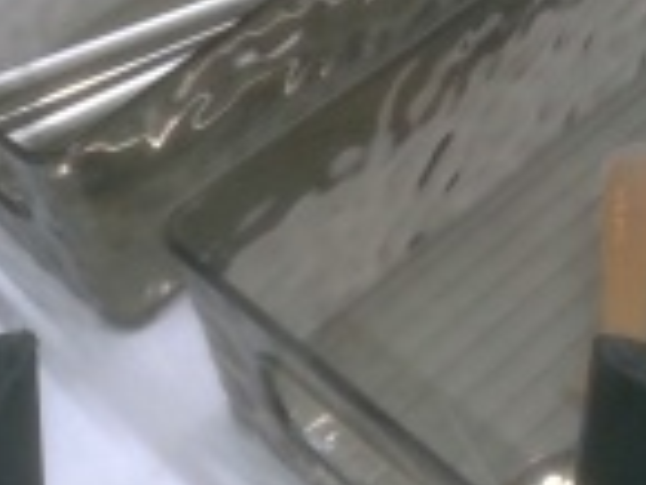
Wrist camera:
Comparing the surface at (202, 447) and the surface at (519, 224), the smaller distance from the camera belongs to the surface at (202, 447).
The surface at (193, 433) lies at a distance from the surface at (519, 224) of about 5 inches.
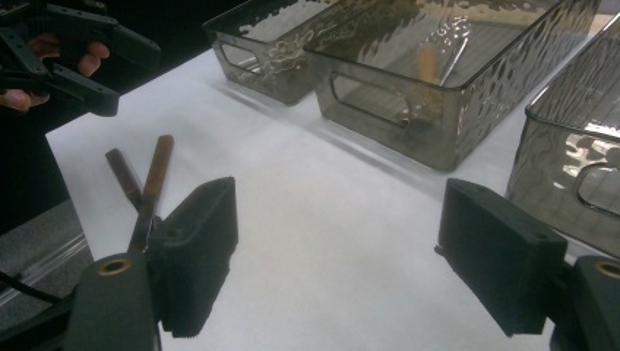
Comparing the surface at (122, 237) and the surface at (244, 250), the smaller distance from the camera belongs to the surface at (244, 250).
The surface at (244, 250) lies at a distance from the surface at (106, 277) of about 7 inches.
